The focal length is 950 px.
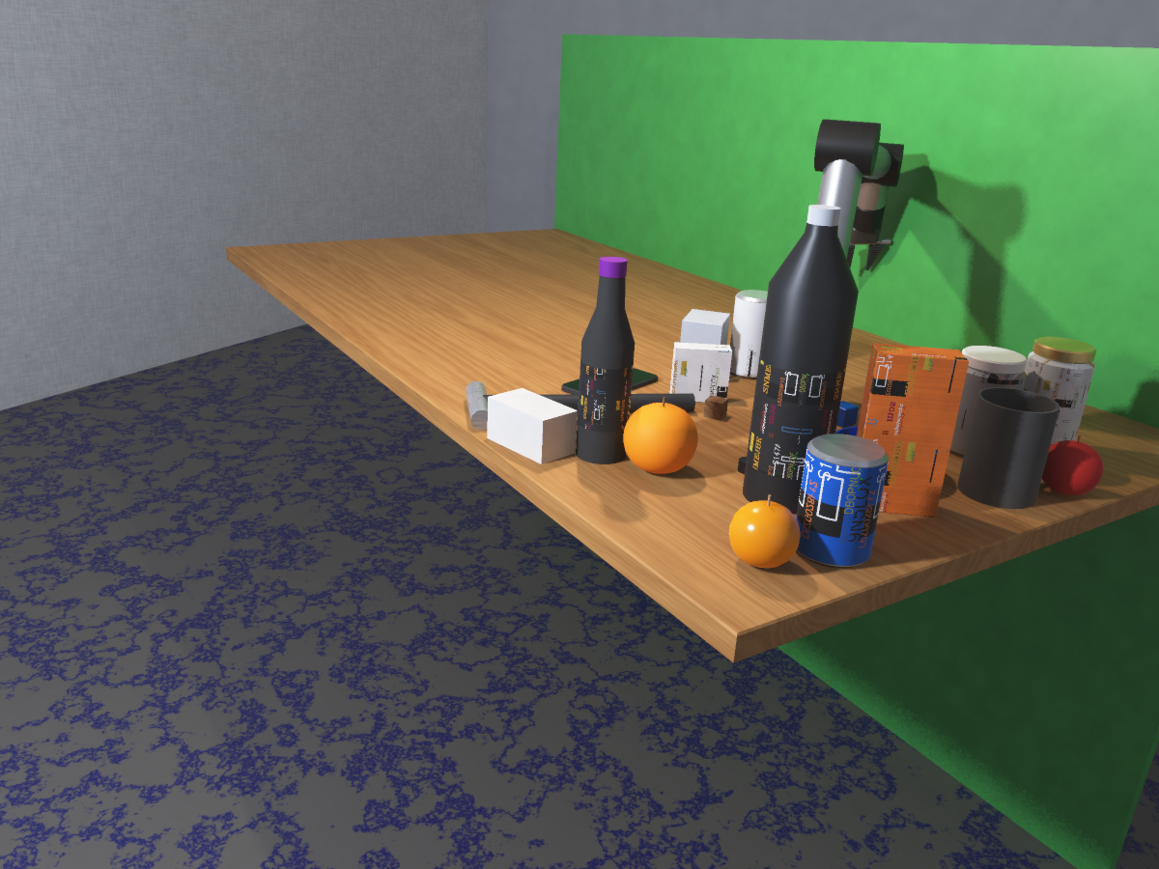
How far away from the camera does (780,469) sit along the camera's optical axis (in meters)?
0.977

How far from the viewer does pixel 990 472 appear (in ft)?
3.372

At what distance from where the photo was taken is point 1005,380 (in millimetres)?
1113

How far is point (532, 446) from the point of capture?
1.084 metres

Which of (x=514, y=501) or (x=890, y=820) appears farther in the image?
(x=514, y=501)

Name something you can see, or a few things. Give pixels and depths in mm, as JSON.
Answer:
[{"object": "block", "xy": [847, 414], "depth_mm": 1235}, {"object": "box", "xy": [701, 370], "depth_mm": 1287}]

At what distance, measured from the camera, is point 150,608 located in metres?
2.064

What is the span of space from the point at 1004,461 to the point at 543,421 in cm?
50.2

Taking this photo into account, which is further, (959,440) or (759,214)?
(759,214)

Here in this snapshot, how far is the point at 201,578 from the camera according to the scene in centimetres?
218.9

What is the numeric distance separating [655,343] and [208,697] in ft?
3.549

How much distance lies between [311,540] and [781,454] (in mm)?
1685

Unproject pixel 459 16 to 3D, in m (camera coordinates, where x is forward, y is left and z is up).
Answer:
(4.634, 0.589, 2.047)

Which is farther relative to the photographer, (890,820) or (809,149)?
(809,149)

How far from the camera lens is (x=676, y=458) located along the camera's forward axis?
1036mm

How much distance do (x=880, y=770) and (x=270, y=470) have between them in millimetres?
1853

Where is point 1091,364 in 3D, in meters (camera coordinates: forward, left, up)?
(1.138, -0.617, 0.084)

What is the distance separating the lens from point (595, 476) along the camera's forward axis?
1.056 metres
